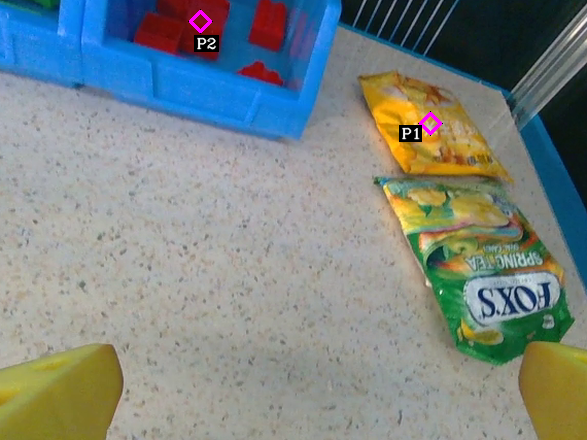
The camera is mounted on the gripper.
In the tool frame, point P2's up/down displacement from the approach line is 70 mm up.
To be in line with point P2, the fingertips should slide 99 mm left.
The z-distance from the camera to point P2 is 341 mm.
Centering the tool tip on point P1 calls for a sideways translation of 112 mm right.
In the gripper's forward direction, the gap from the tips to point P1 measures 324 mm.
